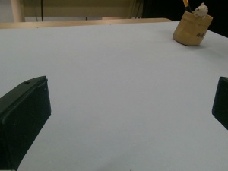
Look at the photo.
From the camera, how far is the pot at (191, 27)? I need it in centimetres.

41.6 centimetres.

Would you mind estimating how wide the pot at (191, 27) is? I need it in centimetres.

7.9 centimetres.

